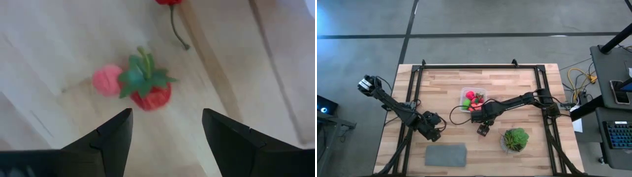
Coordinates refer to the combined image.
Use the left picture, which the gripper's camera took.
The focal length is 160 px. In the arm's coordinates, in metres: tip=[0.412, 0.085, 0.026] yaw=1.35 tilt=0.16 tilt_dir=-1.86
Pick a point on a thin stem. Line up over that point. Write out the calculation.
Thin stem: at (172, 18)
Spot straight below the gripper: (175, 96)
Offset right in the picture: about -0.006 m
Offset up in the picture: about 0.062 m
Picture right, in the arm's axes = (cos(yaw), sin(yaw)) = (cos(1.35), sin(1.35)) = (0.219, 0.976)
Picture up, in the arm's axes = (-sin(yaw), cos(yaw)) = (-0.976, 0.219)
Move = offset right * picture right + offset up * picture up = -0.006 * (0.219, 0.976) + 0.062 * (-0.976, 0.219) = (-0.062, 0.008) m
New position = tip + move = (0.412, 0.085) + (-0.062, 0.008) = (0.350, 0.093) m
Distance to move = sqrt((-0.062)^2 + 0.008^2) = 0.063 m
Lined up before the move (within 0.02 m)? 0.063 >= 0.02, so no
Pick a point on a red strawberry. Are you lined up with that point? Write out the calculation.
Red strawberry: at (150, 93)
Spot straight below the gripper: (175, 96)
Offset right in the picture: about -0.016 m
Offset up in the picture: about 0.014 m
Picture right, in the arm's axes = (cos(yaw), sin(yaw)) = (cos(1.35), sin(1.35)) = (0.219, 0.976)
Picture up, in the arm's axes = (-sin(yaw), cos(yaw)) = (-0.976, 0.219)
Move = offset right * picture right + offset up * picture up = -0.016 * (0.219, 0.976) + 0.014 * (-0.976, 0.219) = (-0.017, -0.013) m
New position = tip + move = (0.412, 0.085) + (-0.017, -0.013) = (0.395, 0.072) m
Distance to move = sqrt((-0.017)^2 + (-0.013)^2) = 0.021 m
Lined up (within 0.02 m)? 0.021 >= 0.02, so no
